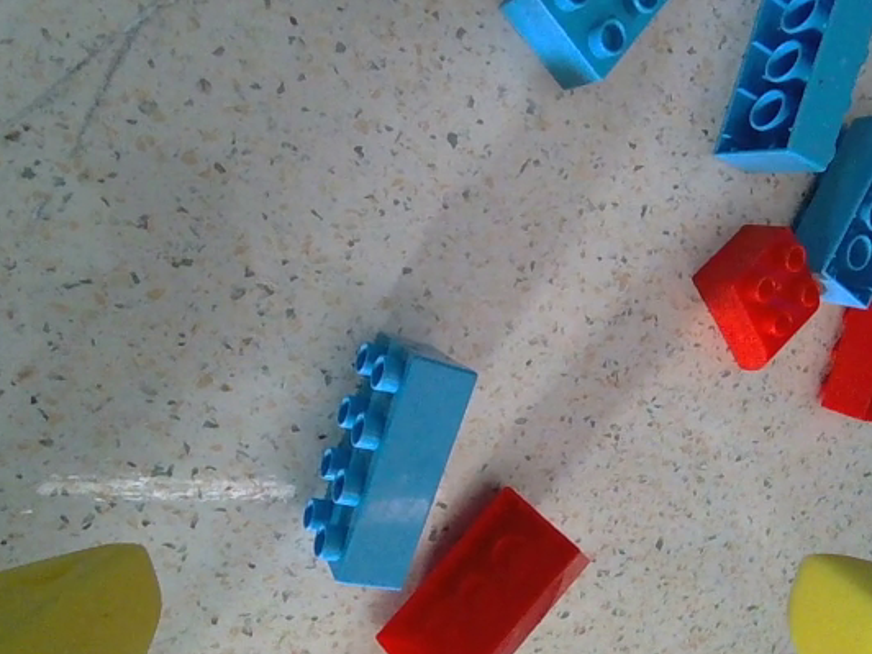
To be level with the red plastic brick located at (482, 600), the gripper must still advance 7 centimetres.
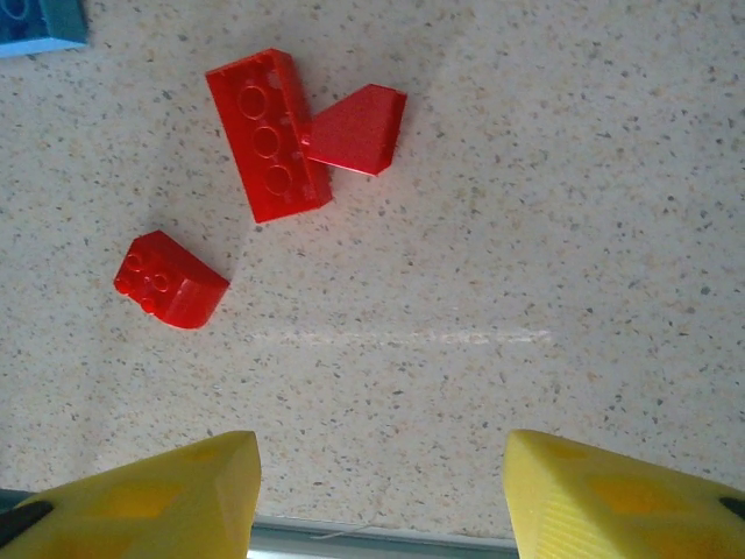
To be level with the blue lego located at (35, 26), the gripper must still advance 15 centimetres.
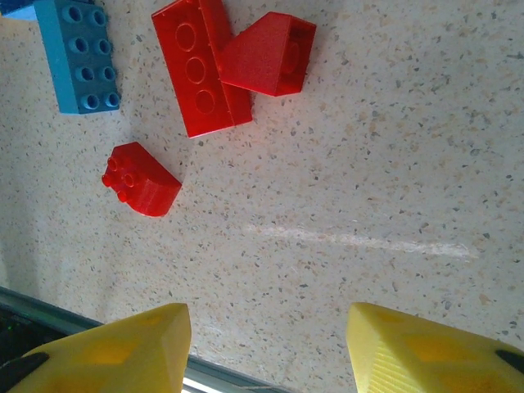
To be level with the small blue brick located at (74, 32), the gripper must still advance 14 centimetres.
